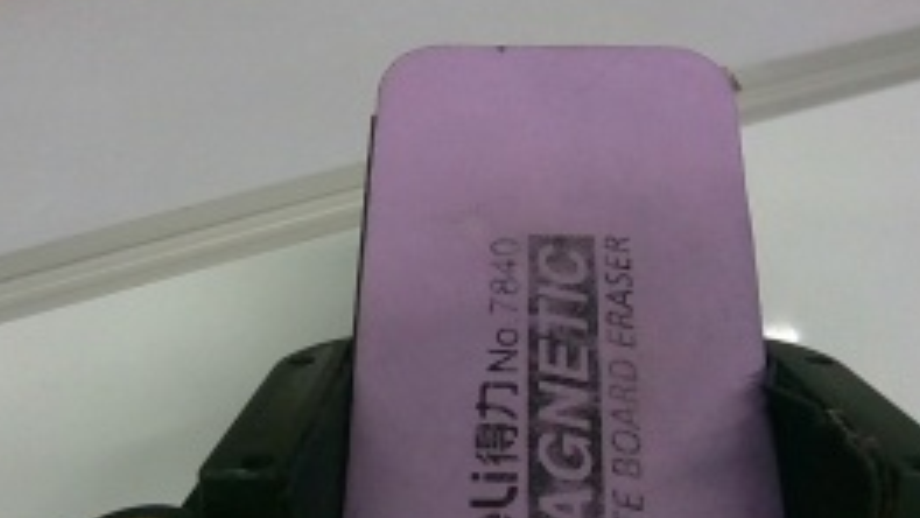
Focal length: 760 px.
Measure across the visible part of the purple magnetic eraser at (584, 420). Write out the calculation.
Actual size ≈ 4.4 cm
Edge pixels: (355, 420), (764, 420)
Apparent size = 764 - 355 = 409 px
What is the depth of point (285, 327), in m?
0.17
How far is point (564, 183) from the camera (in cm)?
9.2
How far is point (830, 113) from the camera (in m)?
0.20
